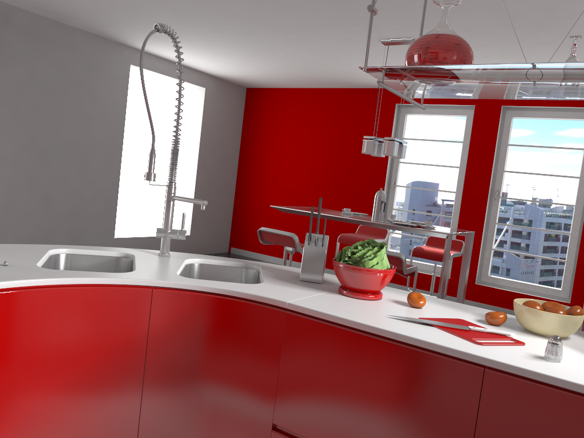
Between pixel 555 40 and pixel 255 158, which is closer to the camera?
pixel 555 40

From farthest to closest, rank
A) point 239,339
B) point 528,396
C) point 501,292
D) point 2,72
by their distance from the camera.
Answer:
point 501,292 > point 2,72 > point 239,339 > point 528,396

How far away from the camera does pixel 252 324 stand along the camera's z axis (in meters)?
1.64

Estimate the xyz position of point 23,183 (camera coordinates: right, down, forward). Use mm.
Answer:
(-2747, -364, 5167)

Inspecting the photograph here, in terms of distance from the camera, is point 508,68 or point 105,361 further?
point 105,361

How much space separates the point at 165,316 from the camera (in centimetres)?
168

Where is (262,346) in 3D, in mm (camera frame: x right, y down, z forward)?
(-95, 411, 1630)

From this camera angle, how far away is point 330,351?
1.50m

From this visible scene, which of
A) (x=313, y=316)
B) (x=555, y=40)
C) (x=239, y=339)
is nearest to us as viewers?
(x=313, y=316)

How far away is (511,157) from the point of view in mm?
5905

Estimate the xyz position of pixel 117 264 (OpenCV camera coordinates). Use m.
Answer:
(-0.72, 0.19, 2.10)

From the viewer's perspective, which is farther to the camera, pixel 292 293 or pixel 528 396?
pixel 292 293

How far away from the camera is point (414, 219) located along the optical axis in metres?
6.53

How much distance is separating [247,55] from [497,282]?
3922 mm

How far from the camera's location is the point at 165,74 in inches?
256

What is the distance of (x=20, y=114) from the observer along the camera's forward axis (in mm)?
5047

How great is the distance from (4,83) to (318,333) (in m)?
4.71

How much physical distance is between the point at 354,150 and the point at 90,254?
5.20m

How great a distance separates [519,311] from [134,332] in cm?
123

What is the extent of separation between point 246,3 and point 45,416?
337 cm

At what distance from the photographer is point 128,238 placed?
6376mm

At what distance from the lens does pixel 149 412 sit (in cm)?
170

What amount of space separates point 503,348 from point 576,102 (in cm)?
504
